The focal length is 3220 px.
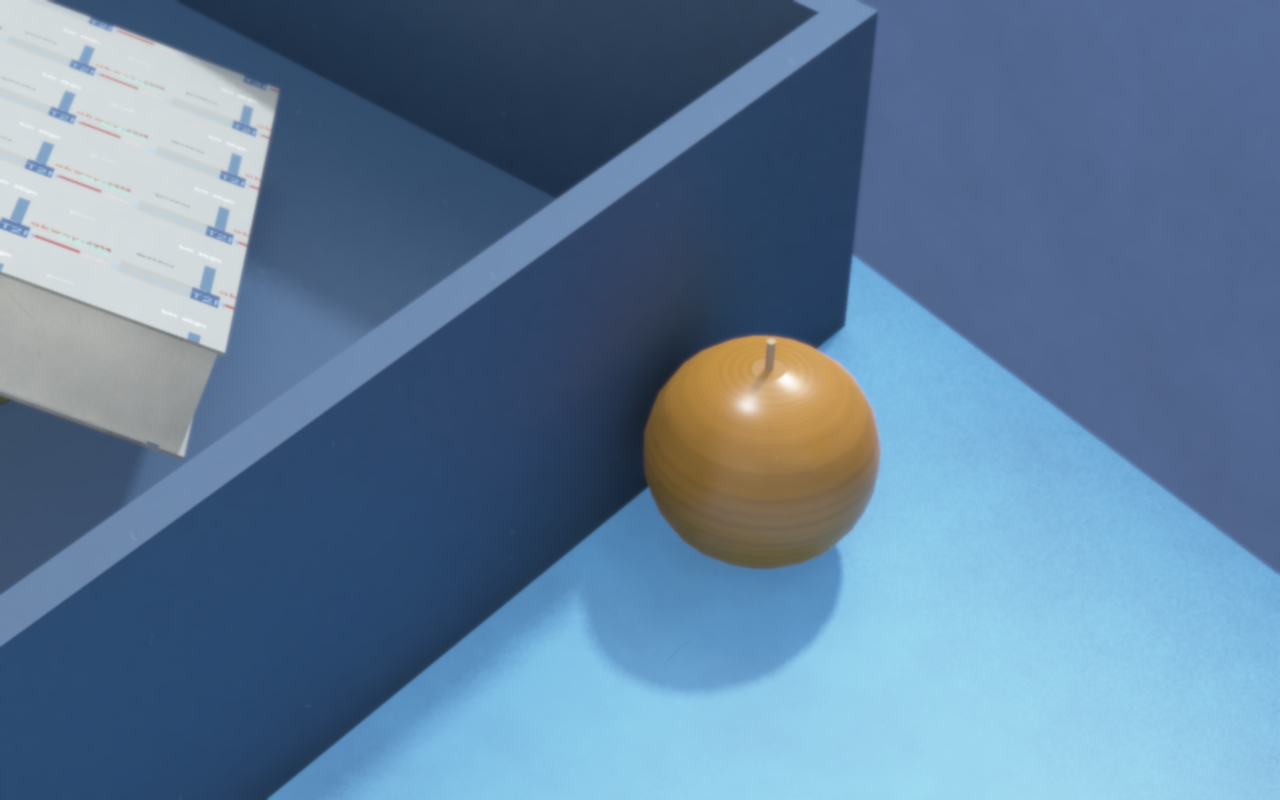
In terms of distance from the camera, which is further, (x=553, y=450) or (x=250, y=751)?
(x=553, y=450)

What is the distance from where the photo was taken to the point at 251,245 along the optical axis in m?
1.040

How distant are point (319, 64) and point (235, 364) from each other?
15.7 cm

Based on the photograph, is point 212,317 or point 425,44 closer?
point 212,317

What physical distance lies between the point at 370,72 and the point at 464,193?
0.062m

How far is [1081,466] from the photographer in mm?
978

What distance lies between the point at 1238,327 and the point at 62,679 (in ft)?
2.693

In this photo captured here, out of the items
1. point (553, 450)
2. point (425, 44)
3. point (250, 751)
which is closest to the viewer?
point (250, 751)

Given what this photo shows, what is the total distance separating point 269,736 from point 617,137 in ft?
0.872

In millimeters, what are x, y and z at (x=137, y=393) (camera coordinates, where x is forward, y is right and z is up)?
(831, -130, 2)

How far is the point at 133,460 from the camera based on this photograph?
3.146ft

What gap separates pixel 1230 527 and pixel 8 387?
32.62 inches

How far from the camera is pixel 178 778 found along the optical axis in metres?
0.822

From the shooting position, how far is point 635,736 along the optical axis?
0.886m

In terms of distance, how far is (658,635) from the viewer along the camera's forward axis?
916 millimetres

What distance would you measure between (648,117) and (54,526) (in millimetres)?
228

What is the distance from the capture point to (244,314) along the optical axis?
1.013m

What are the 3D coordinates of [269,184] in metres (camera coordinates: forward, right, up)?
(1.065, -0.123, 0.071)

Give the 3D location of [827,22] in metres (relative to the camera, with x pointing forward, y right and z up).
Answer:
(0.941, 0.055, 0.110)

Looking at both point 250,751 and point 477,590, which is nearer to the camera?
point 250,751

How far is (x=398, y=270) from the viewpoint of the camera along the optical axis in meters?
1.033

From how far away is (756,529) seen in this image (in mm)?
903

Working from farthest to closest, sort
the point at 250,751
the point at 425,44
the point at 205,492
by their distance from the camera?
the point at 425,44 → the point at 250,751 → the point at 205,492
